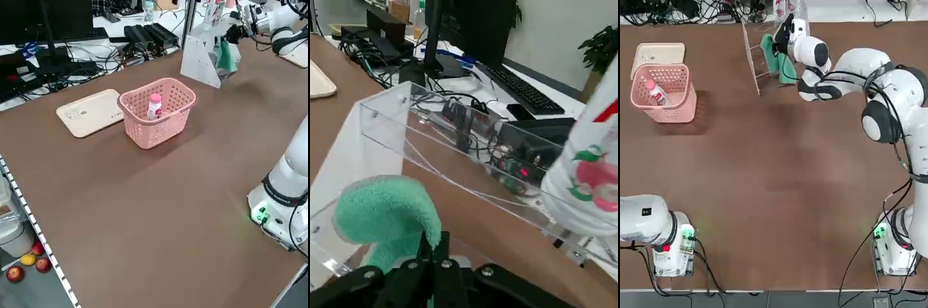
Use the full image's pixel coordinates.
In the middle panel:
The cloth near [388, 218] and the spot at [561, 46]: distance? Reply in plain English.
Straight-line distance, the cloth near [388, 218] to the spot at [561, 46]: 341.7 cm.
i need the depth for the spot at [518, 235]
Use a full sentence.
The z-distance from the camera to the spot at [518, 235] is 41.0 cm.
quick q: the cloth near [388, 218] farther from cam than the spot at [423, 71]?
No
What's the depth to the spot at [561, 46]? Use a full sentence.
The range from the camera to the spot at [561, 46] is 304.6 cm.
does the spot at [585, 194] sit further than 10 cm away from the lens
Yes
